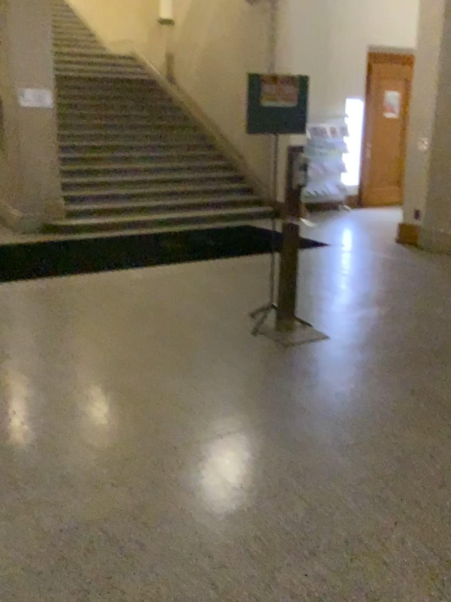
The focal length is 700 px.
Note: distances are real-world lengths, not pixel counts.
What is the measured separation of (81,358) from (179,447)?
1.44 metres

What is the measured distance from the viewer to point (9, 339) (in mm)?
4953

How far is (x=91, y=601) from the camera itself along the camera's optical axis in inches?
89.5

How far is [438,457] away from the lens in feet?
10.9

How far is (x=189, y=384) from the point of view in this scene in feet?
13.7

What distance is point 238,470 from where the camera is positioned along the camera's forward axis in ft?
10.4

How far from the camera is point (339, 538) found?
266 cm

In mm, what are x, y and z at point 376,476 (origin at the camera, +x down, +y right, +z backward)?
(786, 673, -3135)

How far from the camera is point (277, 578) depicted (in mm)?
2414

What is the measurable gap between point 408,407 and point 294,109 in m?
2.29

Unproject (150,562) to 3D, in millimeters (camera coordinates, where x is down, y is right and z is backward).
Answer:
(930, -269, -2487)

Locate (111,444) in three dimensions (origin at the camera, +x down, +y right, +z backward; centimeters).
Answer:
(70, -56, -340)

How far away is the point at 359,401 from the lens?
13.1 ft

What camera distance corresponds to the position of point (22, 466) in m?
3.14
